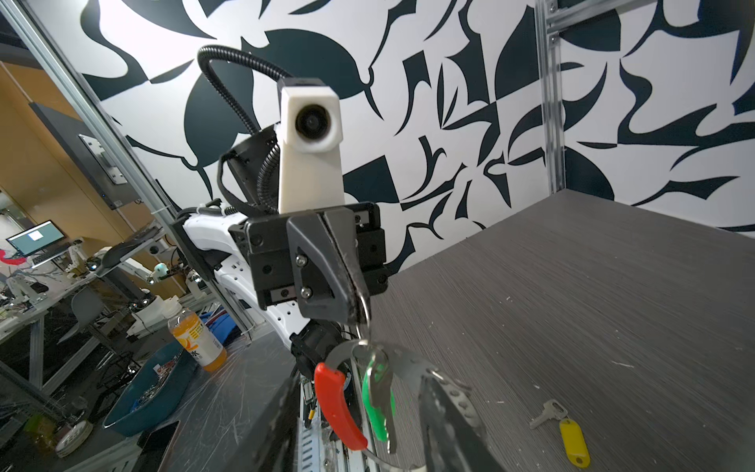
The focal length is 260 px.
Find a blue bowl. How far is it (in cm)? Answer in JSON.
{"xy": [129, 421], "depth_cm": 58.5}
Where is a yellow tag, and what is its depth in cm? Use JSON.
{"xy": [575, 446], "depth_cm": 31.9}
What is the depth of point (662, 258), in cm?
48.1
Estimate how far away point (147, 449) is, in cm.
56.2
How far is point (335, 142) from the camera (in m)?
0.17
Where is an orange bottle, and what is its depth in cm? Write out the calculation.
Location: (195, 336)
Endpoints: (176, 315), (219, 366)
Apparent size = sqrt((219 - 176)^2 + (366 - 315)^2) = 67 px
Real size: about 17.0 cm
Distance from the camera = focal length * real size / apparent size = 260 * 17.0 / 67 = 66.0 cm
